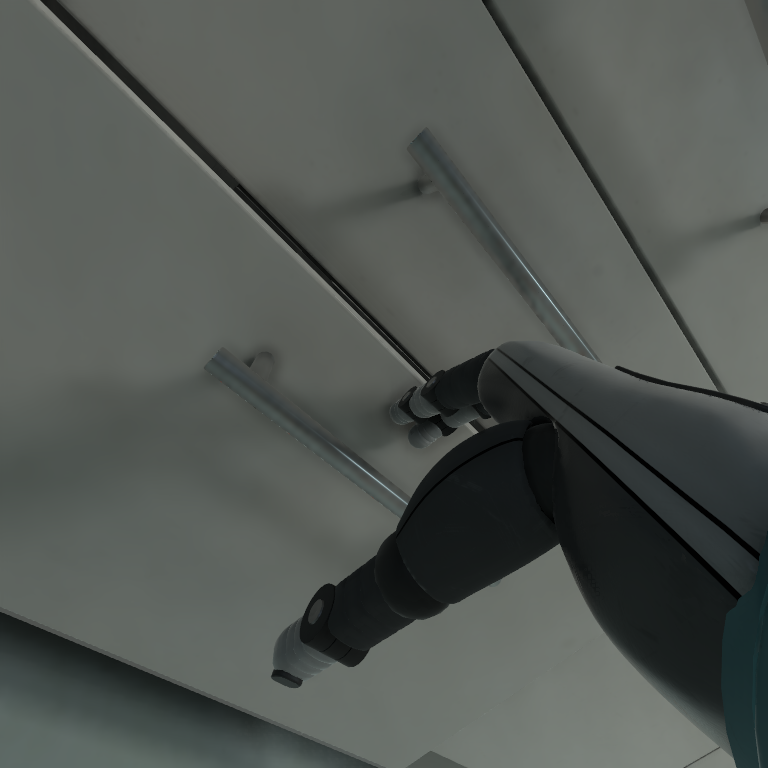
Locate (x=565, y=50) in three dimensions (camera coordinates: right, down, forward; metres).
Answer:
(0.091, -0.168, 0.193)

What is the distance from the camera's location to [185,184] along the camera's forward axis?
0.168 m

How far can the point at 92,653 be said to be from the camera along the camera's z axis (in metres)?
0.386

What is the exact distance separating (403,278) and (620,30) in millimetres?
161

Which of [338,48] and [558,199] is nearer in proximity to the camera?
[338,48]

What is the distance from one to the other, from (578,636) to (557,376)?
13.40 inches

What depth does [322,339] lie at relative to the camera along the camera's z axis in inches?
7.95

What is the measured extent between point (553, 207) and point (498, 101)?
2.47 inches

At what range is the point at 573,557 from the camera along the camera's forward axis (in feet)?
0.221

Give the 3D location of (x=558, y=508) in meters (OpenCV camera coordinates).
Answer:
(0.032, 0.023, 0.071)

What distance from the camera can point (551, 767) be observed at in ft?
1.532

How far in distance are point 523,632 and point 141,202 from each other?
1.268ft

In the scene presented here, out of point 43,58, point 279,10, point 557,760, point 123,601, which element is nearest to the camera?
point 43,58

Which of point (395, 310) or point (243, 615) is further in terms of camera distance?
point (243, 615)

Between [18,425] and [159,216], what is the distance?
0.440 ft

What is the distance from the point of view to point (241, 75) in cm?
18.1

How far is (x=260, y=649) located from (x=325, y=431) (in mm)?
213

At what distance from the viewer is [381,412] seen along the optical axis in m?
0.222

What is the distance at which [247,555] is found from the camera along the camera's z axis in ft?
0.818

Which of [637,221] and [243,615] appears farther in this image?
[243,615]

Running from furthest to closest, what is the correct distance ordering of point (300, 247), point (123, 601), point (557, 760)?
point (300, 247) > point (557, 760) > point (123, 601)

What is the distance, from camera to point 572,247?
231 millimetres

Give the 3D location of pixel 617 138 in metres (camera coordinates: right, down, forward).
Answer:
(0.128, -0.135, 0.211)
